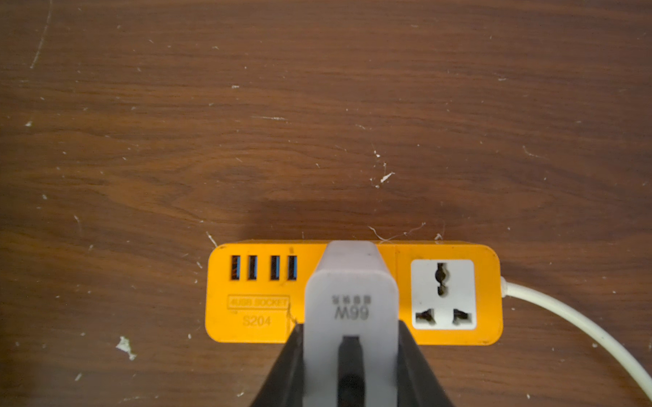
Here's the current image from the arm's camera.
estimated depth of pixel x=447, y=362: 0.15m
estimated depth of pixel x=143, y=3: 0.20m
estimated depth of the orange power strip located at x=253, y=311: 0.13m
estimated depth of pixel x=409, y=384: 0.06m
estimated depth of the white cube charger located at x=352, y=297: 0.07m
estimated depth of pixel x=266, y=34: 0.19m
